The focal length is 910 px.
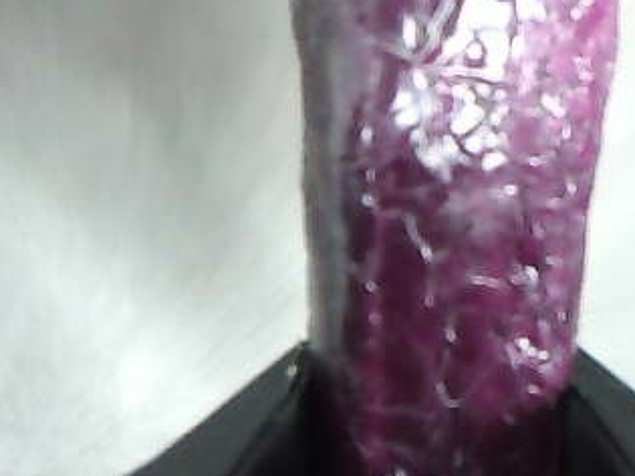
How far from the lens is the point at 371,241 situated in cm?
9.8

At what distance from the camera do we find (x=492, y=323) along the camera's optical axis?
10.1 cm

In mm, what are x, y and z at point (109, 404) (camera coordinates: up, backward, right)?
(-43, -252, -53)

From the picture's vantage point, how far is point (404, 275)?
9.9 centimetres

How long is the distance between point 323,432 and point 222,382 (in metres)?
0.140

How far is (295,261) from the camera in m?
0.250

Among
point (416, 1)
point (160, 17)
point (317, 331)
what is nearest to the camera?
point (416, 1)

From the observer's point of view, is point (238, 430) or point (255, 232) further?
point (255, 232)

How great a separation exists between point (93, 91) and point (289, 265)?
0.068 metres

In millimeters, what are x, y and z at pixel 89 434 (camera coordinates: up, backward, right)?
(-51, -252, -58)

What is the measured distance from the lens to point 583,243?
0.339ft

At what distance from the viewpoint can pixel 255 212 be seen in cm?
24.9

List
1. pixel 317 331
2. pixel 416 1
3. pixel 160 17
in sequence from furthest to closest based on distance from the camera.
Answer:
pixel 160 17
pixel 317 331
pixel 416 1

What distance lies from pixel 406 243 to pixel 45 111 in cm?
17.2

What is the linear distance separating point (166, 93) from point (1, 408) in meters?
0.091

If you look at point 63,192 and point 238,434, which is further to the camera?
point 63,192

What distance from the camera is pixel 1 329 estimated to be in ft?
0.820

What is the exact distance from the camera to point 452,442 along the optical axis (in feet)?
0.345

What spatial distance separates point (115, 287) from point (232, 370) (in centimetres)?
3.7

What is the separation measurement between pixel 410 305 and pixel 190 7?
0.167 m

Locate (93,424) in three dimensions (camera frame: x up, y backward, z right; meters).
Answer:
(-0.048, -0.252, -0.057)

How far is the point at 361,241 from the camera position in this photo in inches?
3.89
